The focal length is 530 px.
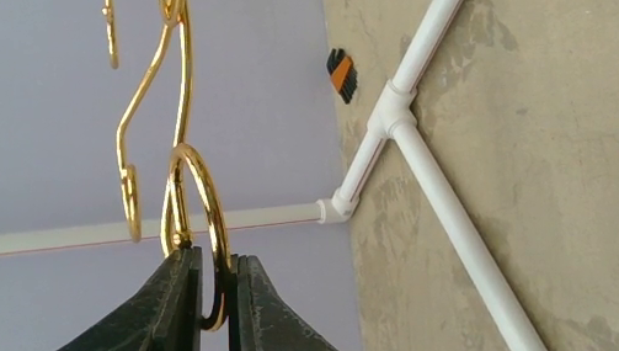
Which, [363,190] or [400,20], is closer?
[400,20]

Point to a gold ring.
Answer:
[196, 196]

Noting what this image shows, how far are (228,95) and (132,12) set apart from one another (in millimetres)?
166

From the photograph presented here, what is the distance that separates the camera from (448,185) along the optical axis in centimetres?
53.6

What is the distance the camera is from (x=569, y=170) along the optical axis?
16.68 inches

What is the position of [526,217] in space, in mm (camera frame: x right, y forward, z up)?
(179, 463, -35)

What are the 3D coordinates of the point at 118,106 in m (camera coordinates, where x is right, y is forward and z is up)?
(-0.243, 0.651, 0.088)

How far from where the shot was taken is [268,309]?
0.100 meters

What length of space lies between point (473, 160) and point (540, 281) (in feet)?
0.407

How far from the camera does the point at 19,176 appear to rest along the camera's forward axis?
596mm

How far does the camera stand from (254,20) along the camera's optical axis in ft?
2.452

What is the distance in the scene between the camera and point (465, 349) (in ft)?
1.764

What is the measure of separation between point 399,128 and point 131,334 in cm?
51.3

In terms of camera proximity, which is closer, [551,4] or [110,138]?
[551,4]

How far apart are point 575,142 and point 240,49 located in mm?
456

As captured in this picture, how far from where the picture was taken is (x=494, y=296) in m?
0.463

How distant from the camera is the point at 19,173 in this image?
596 millimetres

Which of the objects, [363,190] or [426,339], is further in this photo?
[363,190]
